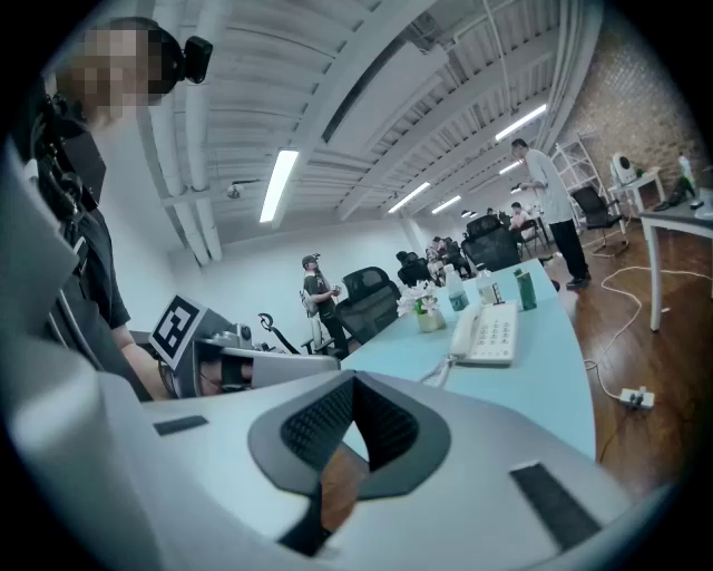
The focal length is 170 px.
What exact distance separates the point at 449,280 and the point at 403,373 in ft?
1.143

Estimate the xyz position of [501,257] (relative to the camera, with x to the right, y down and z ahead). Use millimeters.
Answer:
(1265, -245, 1197)

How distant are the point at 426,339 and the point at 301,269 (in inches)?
111.39

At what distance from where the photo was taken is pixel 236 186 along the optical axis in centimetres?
142.1

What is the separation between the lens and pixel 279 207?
2.446 meters

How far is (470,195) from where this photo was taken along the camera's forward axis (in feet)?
13.841

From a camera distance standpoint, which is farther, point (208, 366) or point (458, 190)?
point (458, 190)

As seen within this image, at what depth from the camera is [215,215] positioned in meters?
2.108

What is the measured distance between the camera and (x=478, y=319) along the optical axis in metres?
0.418

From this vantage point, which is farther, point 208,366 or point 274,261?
point 274,261

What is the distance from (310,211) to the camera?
3.450 metres

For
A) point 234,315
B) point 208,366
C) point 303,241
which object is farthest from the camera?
point 303,241

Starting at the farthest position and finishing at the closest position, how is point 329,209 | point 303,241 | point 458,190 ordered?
point 458,190
point 329,209
point 303,241

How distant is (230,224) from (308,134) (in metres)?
2.162

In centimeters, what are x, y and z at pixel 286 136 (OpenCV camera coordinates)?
(-83.6, -176.4, 153.0)

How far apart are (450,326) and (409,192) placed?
4048mm

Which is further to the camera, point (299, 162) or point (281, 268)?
point (281, 268)

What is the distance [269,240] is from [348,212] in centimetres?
178.3

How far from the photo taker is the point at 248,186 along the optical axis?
6.504 ft

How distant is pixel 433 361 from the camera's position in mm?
444

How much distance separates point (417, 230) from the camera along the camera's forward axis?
4378 mm

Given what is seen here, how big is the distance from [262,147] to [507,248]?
2.799 metres

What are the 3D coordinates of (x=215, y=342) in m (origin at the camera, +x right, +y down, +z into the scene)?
(-0.123, 0.050, 0.116)
